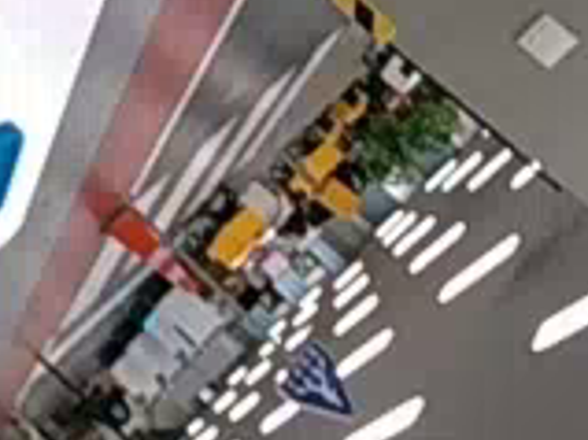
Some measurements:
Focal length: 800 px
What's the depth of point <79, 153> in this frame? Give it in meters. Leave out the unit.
3.56
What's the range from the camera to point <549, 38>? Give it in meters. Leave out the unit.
2.41
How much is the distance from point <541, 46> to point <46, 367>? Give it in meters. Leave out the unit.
5.44
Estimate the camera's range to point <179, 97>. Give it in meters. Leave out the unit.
4.29
